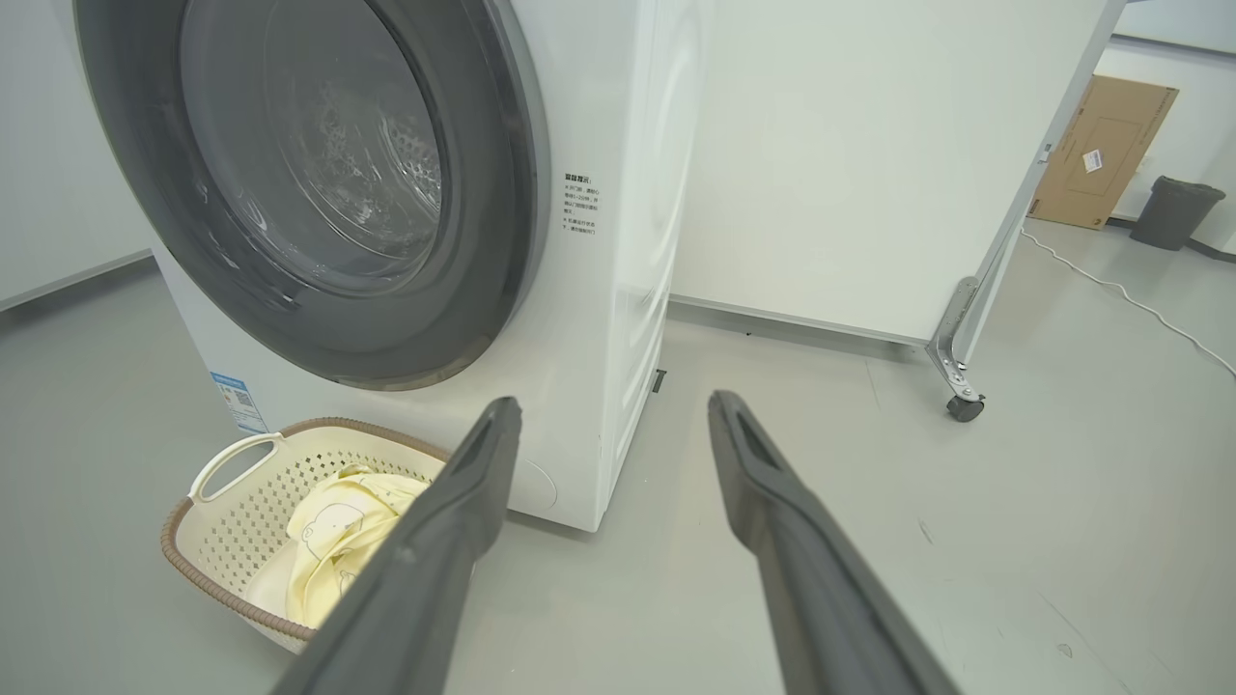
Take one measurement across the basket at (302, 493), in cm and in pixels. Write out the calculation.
Real size: about 22.5 cm
Edge pixels: (219, 601), (358, 422)
Apparent size = sqrt((358 - 219)^2 + (601 - 422)^2) = 227 px
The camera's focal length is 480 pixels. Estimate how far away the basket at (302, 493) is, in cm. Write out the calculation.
Distance from the camera = focal length * real size / apparent size = 480 * 22.5 / 227 = 47.6 cm
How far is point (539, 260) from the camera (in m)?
0.41
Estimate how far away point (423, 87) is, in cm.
35.9
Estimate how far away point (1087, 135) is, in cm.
218.6
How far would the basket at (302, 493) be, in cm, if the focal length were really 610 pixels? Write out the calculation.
Distance from the camera = focal length * real size / apparent size = 610 * 22.5 / 227 = 60.5 cm
